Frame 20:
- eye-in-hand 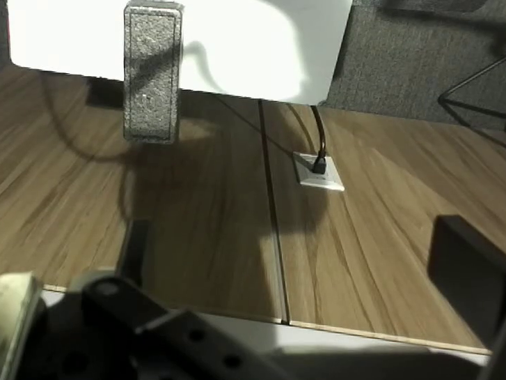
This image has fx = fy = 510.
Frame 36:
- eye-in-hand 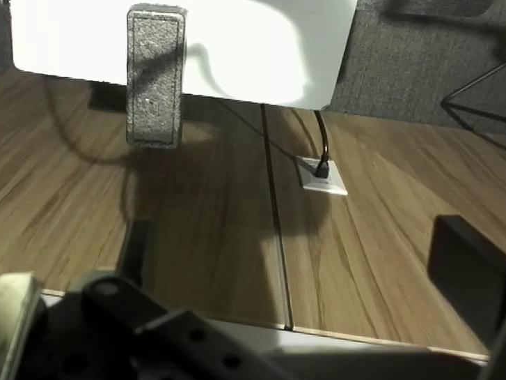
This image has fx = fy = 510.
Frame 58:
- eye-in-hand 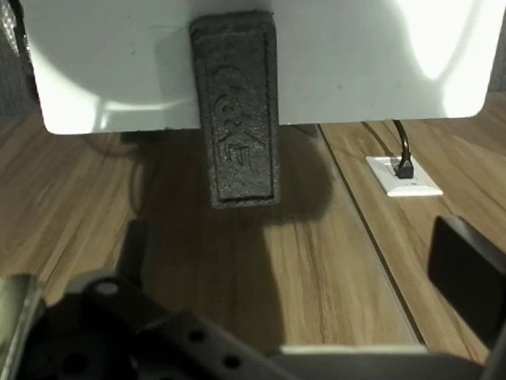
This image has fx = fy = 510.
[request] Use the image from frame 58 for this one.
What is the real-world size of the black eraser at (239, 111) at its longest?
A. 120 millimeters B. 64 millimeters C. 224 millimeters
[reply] A
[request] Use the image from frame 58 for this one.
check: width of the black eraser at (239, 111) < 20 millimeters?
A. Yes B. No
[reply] B
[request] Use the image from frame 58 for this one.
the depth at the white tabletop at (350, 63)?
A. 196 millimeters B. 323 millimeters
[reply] B
